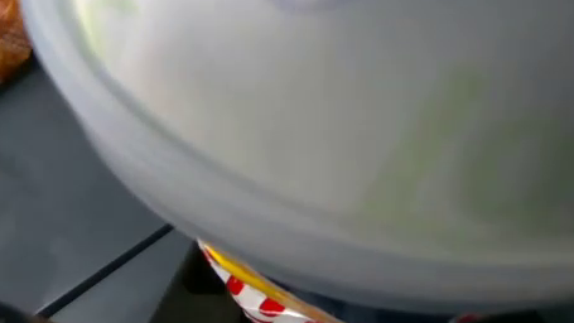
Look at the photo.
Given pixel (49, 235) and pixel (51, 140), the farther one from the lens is pixel (51, 140).
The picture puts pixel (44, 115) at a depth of 31.8 cm.
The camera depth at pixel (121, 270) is 24.9 cm.
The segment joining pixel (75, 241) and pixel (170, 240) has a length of 6.0 cm.
